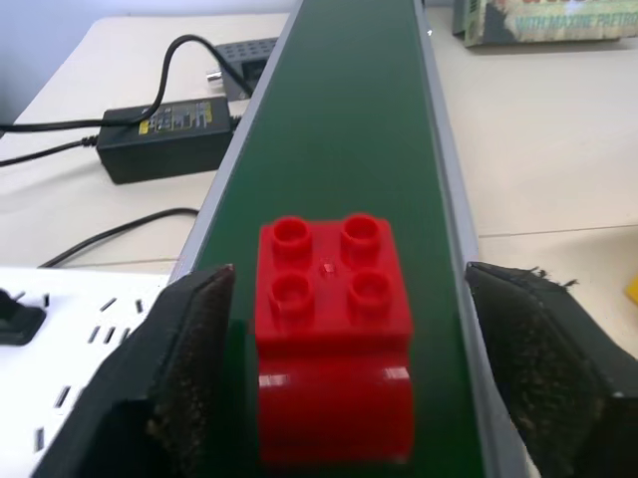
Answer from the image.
**What distance separates the power adapter @ (163,140) from the camera? Reply in plain English.**
From the viewpoint of this photo, the power adapter @ (163,140) is 26.5 cm away.

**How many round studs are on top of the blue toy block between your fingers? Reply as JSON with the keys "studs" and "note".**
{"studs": 4, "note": "The block is red, not blue."}

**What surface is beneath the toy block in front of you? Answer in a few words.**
A long green strip with grey edges

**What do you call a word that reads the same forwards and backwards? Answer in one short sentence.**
It is called a palindrome.

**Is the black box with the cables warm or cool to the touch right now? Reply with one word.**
Unknown

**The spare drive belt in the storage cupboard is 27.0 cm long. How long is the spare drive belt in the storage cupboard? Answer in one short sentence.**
The spare drive belt is 27.0 cm long.

**If I'm looking through this camera, how far away is the point at (195,129)? Reply in plain English.**
Along the camera's viewing axis, the point at (195,129) is 26.9 cm out.

**What's the extra depth of the point at (604,227) beyond the point at (403,461)? Reply in plain English.**
The difference in camera distance, the point at (604,227) minus the point at (403,461), is 15.4 cm.

